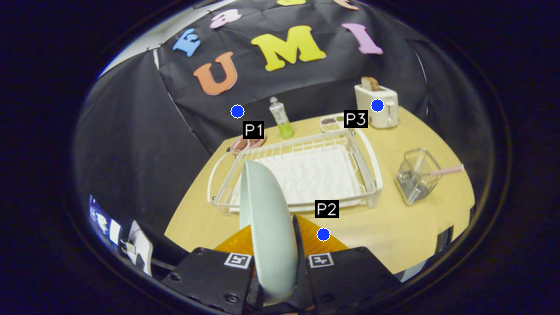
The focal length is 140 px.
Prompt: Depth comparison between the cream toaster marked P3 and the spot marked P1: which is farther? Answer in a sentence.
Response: It's the spot marked P1.

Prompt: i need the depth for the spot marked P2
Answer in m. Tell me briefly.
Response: Depth: 0.102 meters.

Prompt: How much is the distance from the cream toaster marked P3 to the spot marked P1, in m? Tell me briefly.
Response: Straight line: 0.780 meters.

